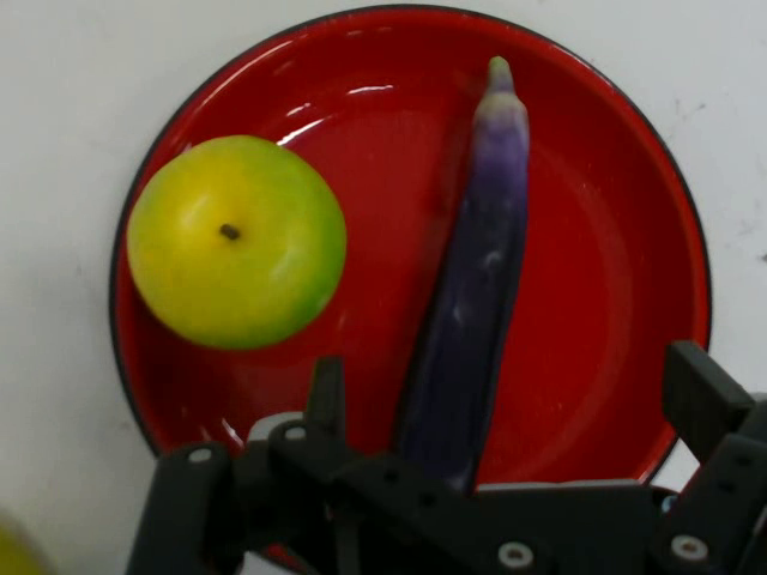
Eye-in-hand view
(1) Would the apple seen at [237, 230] have to move rightward in the image to sit directly above or below the purple eggplant?
Solution: yes
(2) If paper is unrolled rightward across the image from beyond both, which of the purple eggplant or the apple vanishes under it first?
Solution: the apple
(3) In a coordinate system for this image where y increases upward, would the purple eggplant get a lower y value than the apple?
Solution: yes
